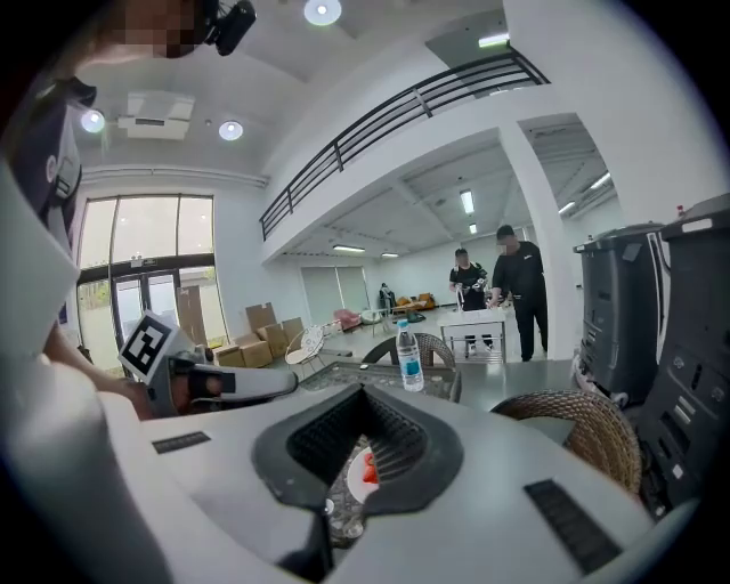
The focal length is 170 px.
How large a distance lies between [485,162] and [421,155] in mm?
1272

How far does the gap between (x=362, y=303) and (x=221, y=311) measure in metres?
4.563

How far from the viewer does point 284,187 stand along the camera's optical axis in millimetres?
3150

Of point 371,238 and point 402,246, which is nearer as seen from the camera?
point 371,238

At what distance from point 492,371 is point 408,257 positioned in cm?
549.9

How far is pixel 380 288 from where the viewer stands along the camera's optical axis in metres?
7.210

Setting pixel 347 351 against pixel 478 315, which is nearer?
pixel 478 315

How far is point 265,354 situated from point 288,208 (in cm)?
290.9

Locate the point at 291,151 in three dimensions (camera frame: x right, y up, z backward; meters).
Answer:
(-1.598, 3.141, -2.847)

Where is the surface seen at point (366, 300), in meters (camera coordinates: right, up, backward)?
(0.009, -0.088, -6.784)

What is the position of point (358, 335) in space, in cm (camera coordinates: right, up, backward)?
(-21.8, -105.5, -477.3)

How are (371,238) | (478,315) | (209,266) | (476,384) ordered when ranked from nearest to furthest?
(476,384) → (478,315) → (209,266) → (371,238)

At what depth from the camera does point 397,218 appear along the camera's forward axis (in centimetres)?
350.6

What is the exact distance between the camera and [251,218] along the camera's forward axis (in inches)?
142.63

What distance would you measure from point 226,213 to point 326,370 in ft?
14.938

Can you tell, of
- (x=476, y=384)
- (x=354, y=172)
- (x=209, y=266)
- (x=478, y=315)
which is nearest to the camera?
(x=476, y=384)

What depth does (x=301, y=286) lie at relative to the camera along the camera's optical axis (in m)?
4.640

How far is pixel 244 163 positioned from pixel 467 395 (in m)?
6.048

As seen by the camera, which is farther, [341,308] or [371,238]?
[341,308]

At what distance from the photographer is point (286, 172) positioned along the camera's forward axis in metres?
3.055

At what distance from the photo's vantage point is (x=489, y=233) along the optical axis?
489.3 centimetres

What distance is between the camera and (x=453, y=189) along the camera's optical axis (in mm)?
2491

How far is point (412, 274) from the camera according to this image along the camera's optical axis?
6327 mm
